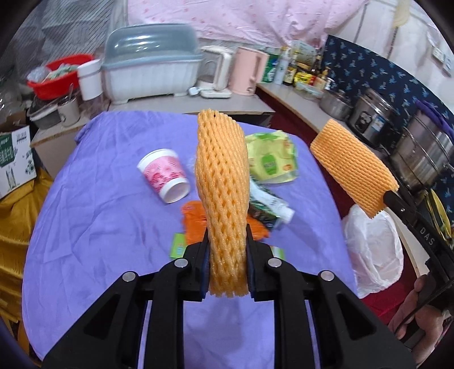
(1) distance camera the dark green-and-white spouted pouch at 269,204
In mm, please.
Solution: 295 millimetres
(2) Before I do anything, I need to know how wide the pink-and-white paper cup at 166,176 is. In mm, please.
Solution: 63 millimetres
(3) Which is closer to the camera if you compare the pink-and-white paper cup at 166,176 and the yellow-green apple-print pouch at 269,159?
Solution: The pink-and-white paper cup
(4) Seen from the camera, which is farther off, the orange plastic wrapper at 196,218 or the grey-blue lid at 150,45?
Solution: The grey-blue lid
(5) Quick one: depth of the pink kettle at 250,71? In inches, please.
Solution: 27.1 inches
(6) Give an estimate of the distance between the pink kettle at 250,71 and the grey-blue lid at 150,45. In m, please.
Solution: 0.460 metres
